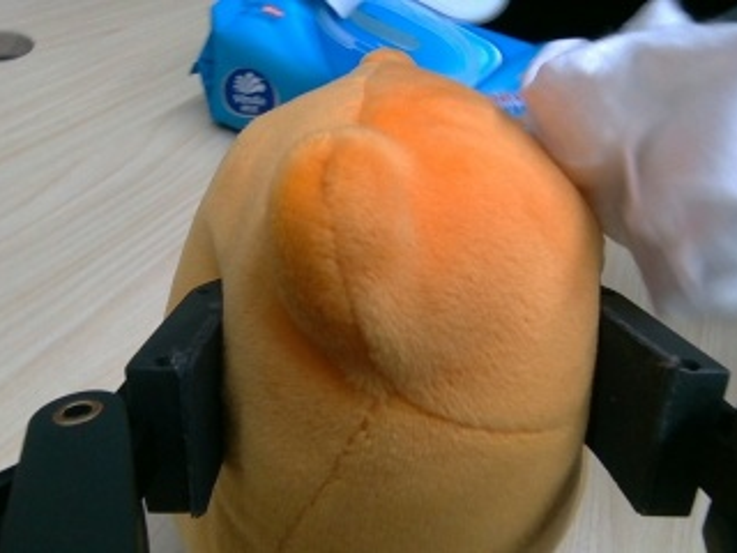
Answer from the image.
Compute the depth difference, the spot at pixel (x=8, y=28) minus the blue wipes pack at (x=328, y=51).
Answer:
Around 8.9 centimetres deeper.
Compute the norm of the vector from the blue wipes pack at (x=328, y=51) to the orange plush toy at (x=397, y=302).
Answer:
Roughly 22.8 centimetres in a straight line.
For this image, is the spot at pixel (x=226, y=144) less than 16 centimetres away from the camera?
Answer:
No
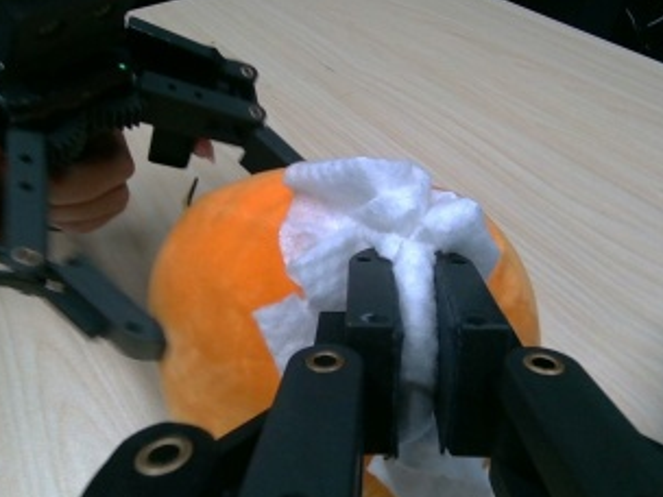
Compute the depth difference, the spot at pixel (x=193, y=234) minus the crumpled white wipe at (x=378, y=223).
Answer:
Around 2.4 centimetres deeper.
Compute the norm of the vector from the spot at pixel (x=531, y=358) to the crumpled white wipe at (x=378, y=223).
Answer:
Roughly 5.1 centimetres in a straight line.
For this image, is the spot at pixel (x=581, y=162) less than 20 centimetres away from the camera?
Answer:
No
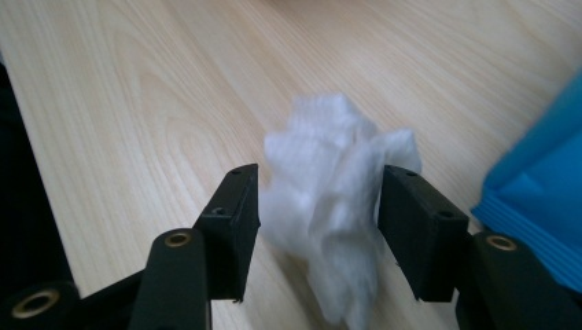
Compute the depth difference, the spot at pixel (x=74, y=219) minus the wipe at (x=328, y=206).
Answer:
Around 5.2 centimetres deeper.
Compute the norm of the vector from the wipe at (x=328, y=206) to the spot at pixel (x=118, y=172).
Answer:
Roughly 11.4 centimetres in a straight line.
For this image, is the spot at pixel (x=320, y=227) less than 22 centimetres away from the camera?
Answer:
Yes
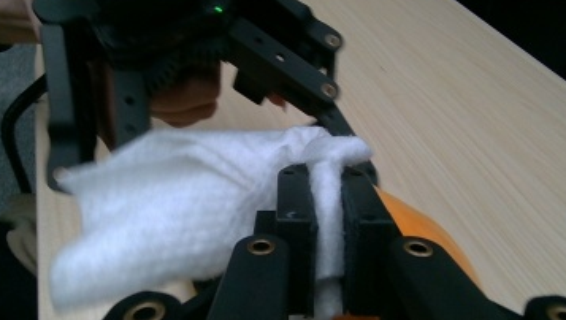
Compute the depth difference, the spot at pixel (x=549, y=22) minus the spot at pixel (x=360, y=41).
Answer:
Around 84.5 centimetres deeper.
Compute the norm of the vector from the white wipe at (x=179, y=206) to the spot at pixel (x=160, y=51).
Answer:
Roughly 6.2 centimetres in a straight line.
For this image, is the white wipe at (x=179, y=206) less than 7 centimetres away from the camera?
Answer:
No
